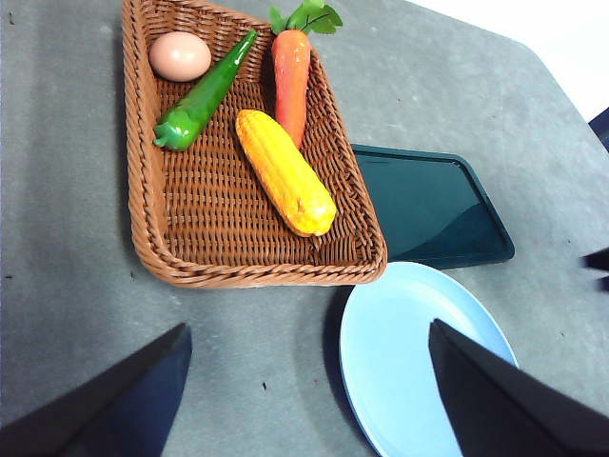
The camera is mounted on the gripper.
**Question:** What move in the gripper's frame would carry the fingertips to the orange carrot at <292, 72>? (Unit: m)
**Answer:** left by 0.020 m, up by 0.066 m, forward by 0.351 m

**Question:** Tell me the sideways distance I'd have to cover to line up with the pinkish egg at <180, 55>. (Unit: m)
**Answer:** left by 0.121 m

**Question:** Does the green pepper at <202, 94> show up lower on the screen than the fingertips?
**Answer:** no

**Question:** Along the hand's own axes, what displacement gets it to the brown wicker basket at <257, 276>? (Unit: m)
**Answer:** left by 0.037 m, down by 0.059 m, forward by 0.153 m

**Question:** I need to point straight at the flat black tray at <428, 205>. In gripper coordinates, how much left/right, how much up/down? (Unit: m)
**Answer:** right by 0.142 m, down by 0.087 m

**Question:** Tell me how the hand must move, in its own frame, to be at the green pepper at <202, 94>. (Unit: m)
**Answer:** left by 0.099 m, up by 0.048 m, forward by 0.300 m

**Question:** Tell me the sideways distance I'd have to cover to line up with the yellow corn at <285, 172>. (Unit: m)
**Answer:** left by 0.023 m

